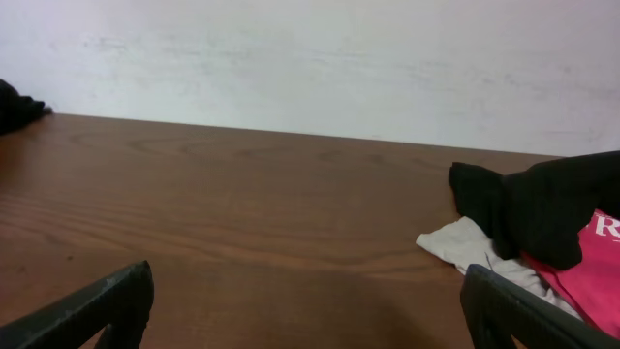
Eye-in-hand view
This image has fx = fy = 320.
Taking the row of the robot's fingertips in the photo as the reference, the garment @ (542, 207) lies above it.
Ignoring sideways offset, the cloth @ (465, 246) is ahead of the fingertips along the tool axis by 216 mm.
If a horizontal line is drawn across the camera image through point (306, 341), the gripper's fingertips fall above it.
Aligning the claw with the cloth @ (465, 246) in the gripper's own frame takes 177 mm right and 151 mm down.
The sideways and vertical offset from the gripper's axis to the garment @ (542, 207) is 227 mm right and 85 mm down.
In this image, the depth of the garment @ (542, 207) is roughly 301 mm.
